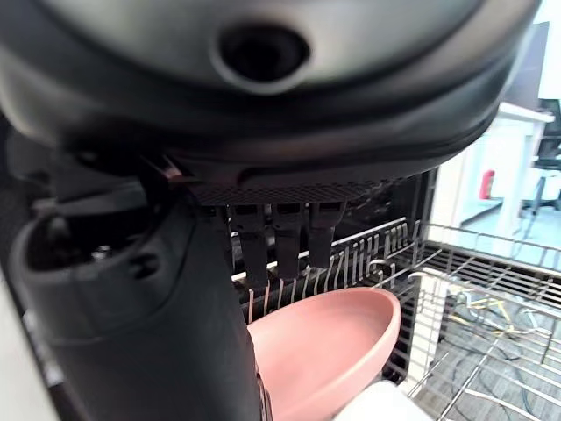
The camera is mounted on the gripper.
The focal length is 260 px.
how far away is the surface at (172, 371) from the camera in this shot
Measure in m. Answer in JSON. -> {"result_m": 0.059}
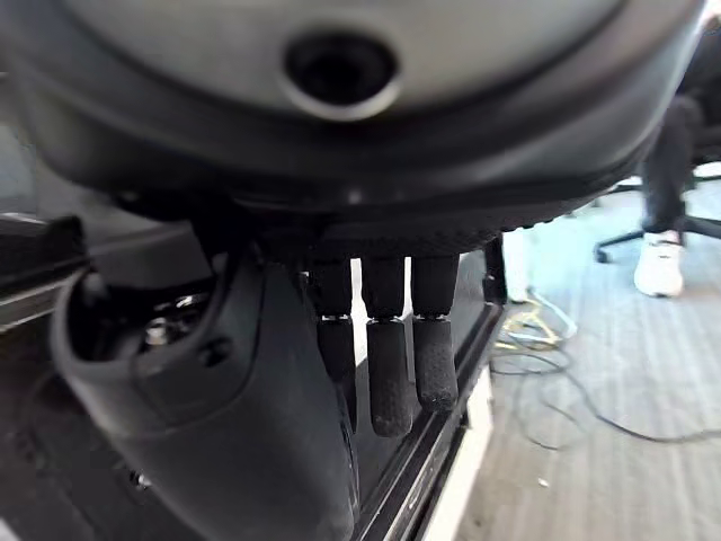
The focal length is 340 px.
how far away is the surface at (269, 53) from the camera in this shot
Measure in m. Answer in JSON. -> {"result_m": 0.042}
